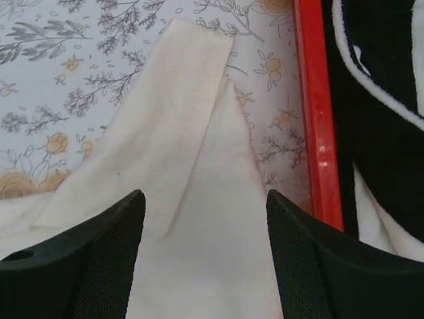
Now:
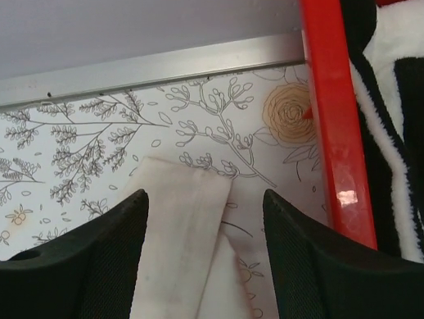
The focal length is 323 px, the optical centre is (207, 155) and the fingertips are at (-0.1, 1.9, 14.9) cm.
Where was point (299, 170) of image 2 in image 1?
[279, 31]
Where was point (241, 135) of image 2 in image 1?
[240, 6]
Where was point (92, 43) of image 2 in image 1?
out of view
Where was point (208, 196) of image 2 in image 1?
[217, 49]
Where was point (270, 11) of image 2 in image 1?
out of view
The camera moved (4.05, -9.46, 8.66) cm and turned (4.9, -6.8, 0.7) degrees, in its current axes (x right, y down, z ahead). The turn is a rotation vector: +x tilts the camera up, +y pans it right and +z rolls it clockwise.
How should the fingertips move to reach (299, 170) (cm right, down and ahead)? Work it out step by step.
In image 1: (279, 31)
Lens distortion: small
With the camera's turn undone = (279, 31) rotated by (-4.9, 6.8, -0.7) degrees = (316, 57)
Disparity in y = 57 - 170 = -113 px
Pixels from centre = 57 - 155 = -98 px
Depth = (focal length * move down - pixels from centre * move ahead) / disparity = (323 * (-9.46) - (-98) * 8.66) / (-113) = (-3055.58 - (-848.68)) / (-113) = -2206.9 / (-113) = 19.5 cm
Right of the camera = (x - centre x) * depth / focal length = (299 - 207) * 19.5 / 323 = 5.6 cm
Down from the camera = (y - centre y) * depth / focal length = (170 - 155) * 19.5 / 323 = 0.9 cm
From the fingertips = (right, down, depth) - fingertips = (5.6, 0.9, 19.5) - (-0.1, 1.9, 14.9) = (5.7, -1.0, 4.6) cm
Between the fingers? no
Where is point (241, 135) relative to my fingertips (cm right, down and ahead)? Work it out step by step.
In image 1: (240, 6)
Lens distortion: small
With the camera's turn undone = (240, 6) rotated by (-4.9, 6.8, -0.7) degrees = (276, 35)
Disparity in y = 35 - 135 = -100 px
Pixels from centre = 35 - 155 = -120 px
Depth = (focal length * move down - pixels from centre * move ahead) / disparity = (323 * (-9.46) - (-120) * 8.66) / (-100) = (-3055.58 - (-1039.2)) / (-100) = -2016.38 / (-100) = 20.2 cm
Right of the camera = (x - centre x) * depth / focal length = (241 - 207) * 20.2 / 323 = 2.1 cm
Down from the camera = (y - centre y) * depth / focal length = (135 - 155) * 20.2 / 323 = -1.3 cm
From the fingertips = (right, down, depth) - fingertips = (2.1, -1.3, 20.2) - (-0.1, 1.9, 14.9) = (2.2, -3.2, 5.3) cm
Between the fingers? no
